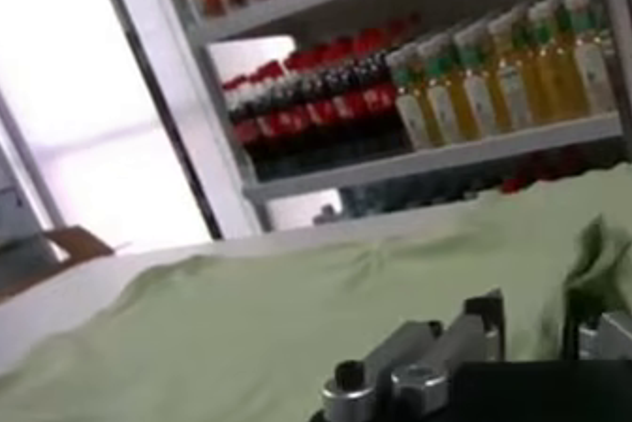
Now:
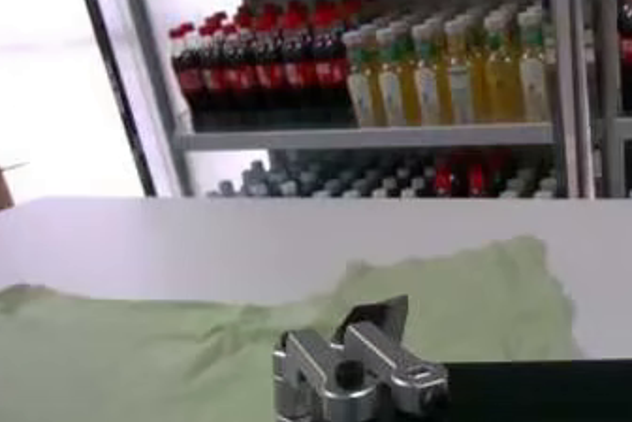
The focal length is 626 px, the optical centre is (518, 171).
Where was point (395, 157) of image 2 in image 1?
[460, 179]
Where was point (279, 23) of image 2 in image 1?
[324, 58]
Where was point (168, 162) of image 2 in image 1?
[250, 219]
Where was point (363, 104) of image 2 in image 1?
[416, 125]
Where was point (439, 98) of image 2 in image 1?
[493, 106]
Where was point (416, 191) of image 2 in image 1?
hidden
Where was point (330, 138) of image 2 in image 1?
[389, 167]
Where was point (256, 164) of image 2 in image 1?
[326, 208]
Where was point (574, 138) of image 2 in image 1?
out of view
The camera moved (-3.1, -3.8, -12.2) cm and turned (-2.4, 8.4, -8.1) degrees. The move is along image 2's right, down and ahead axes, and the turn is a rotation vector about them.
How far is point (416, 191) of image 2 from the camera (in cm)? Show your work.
Match in image 1: hidden, so can't triangulate
Depth ≈ 133.8 cm
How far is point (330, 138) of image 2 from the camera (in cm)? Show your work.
Match in image 1: (389, 167)
Lens distortion: small
Without the rotation = (389, 167) rotated by (2.4, -8.4, 8.1) degrees = (293, 114)
Disparity in x = 293 - 330 = -37 px
Pixels from centre = 293 - 518 = -225 px
Depth = (focal length * move right - pixels from centre * move ahead) / disparity = (626 * (-3.1) - (-225) * (-12.2)) / (-37) = (-1940.6 - 2745) / (-37) = -4685.6 / (-37) = 126.6 cm
